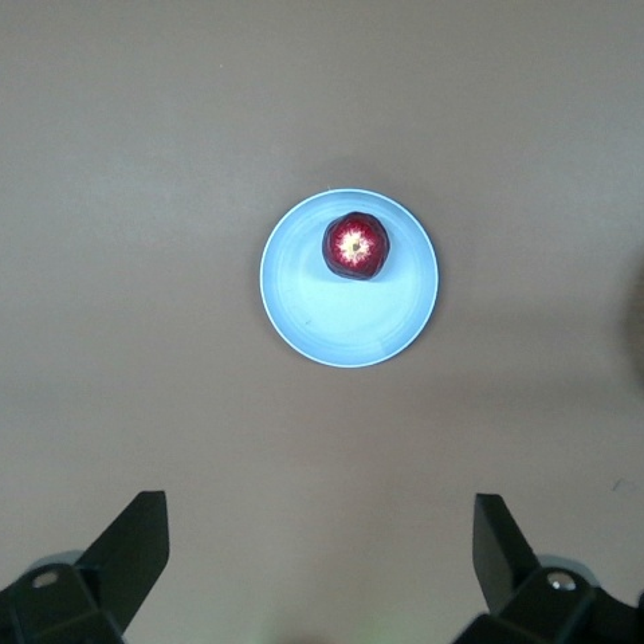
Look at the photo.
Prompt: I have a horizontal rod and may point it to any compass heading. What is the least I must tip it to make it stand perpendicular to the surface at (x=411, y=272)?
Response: around 74°

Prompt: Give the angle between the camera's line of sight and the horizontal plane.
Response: around 80°

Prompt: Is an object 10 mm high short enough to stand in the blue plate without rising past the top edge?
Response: yes

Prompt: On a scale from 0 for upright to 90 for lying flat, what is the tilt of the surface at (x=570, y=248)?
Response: around 90°

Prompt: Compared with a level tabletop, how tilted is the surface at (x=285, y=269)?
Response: around 17°

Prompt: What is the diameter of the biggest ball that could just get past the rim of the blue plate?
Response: around 189 mm

